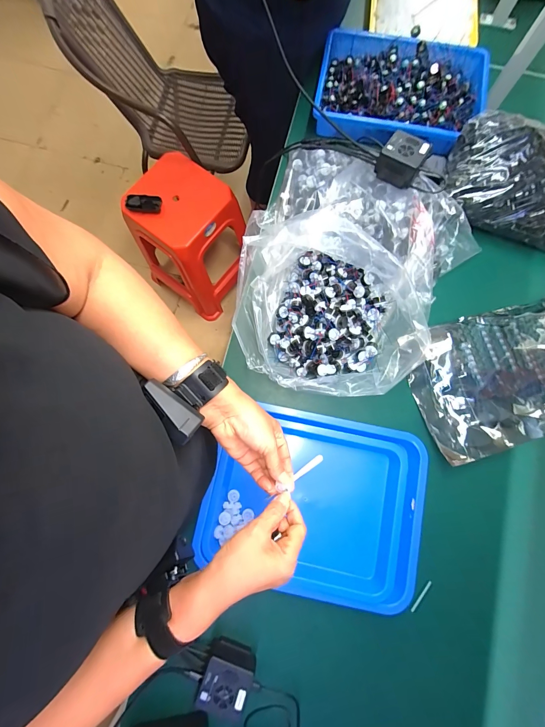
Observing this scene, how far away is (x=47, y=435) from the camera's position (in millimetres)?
167

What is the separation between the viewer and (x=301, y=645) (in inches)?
20.62

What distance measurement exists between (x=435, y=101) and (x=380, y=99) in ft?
0.39

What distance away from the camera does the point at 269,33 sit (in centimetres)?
59.8

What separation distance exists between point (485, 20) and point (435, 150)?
1.579 feet

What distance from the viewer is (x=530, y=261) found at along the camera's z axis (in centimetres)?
66.7

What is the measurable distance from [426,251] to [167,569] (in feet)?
2.06

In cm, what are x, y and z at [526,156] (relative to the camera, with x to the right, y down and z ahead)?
(48.7, -39.8, 56.1)

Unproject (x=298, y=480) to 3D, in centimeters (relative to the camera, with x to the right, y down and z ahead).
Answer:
(4.9, 21.6, 54.3)

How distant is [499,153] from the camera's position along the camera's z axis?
22.64 inches

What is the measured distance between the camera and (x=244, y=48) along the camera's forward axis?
2.113ft

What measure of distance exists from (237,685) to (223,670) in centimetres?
3.0

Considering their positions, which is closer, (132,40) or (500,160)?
(500,160)

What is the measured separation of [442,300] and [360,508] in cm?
58.7

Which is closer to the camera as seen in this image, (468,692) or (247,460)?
(247,460)

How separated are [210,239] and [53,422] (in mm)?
958

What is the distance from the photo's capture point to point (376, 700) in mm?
505

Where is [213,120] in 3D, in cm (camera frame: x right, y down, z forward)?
(-24.4, -100.0, 120.2)

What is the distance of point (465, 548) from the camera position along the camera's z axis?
0.55 meters

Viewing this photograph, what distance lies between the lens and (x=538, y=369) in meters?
0.55

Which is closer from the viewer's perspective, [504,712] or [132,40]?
[504,712]

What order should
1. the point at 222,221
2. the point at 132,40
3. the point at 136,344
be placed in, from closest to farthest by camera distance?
the point at 136,344 → the point at 222,221 → the point at 132,40

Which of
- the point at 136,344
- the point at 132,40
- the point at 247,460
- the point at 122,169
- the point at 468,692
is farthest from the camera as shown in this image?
the point at 122,169
